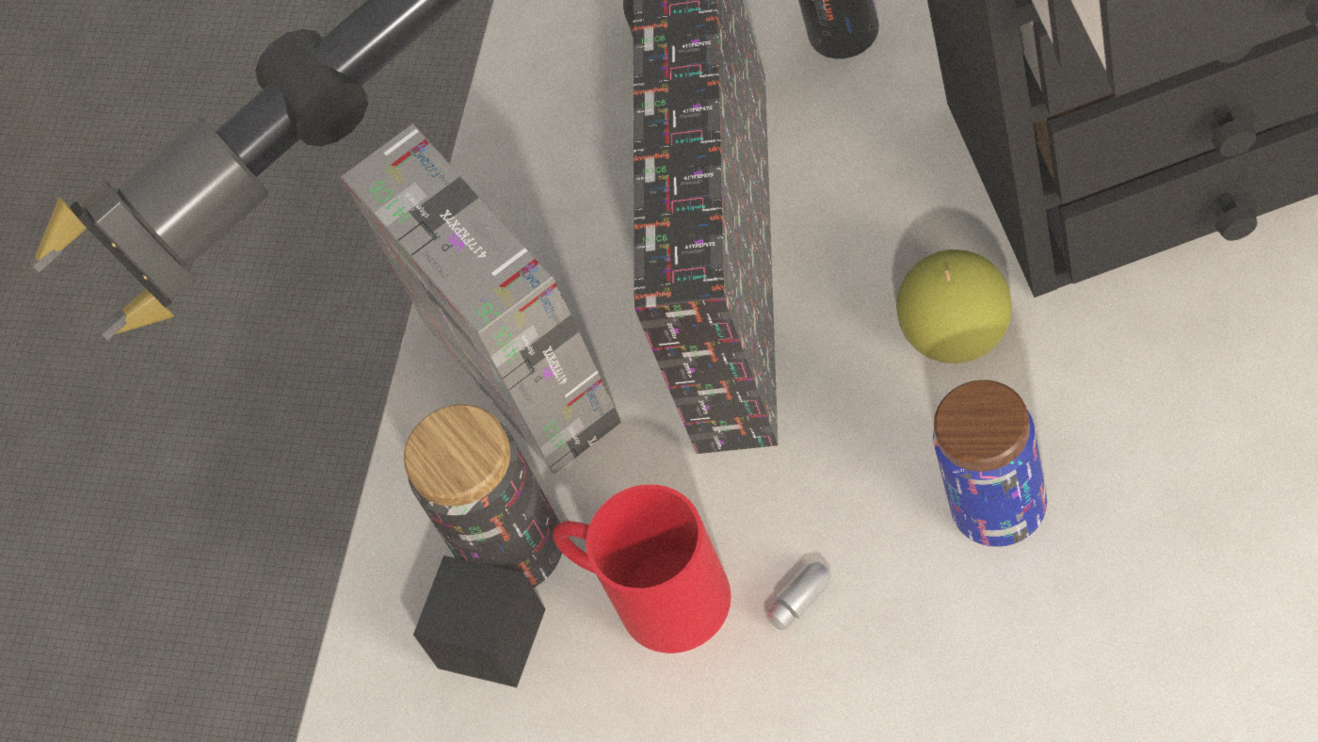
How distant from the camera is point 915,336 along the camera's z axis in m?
1.738

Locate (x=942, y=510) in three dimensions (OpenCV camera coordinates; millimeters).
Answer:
(188, 93, 1723)

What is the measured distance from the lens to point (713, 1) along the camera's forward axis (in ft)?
5.617

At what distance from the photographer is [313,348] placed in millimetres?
2643

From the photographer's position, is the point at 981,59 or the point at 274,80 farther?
the point at 274,80

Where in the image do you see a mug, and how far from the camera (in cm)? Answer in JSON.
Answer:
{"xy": [649, 556], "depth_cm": 174.4}

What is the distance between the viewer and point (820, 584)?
169.8 centimetres

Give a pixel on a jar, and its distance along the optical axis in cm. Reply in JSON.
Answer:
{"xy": [989, 462], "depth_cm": 159.8}

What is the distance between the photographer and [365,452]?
8.433 feet

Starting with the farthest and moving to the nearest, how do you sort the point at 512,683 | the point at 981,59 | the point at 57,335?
the point at 57,335 > the point at 512,683 > the point at 981,59

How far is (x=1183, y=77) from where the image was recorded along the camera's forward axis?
5.277ft

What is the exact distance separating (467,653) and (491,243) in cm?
26.7

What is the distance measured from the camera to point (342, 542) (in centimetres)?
252.6

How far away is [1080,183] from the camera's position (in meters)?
1.662

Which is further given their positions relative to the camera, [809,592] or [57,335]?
[57,335]

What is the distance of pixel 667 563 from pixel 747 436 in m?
0.102

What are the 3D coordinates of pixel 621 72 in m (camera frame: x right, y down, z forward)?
(-0.028, -0.224, 1.952)

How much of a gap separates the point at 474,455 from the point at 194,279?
1.146 m

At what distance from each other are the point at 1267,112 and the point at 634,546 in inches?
19.54
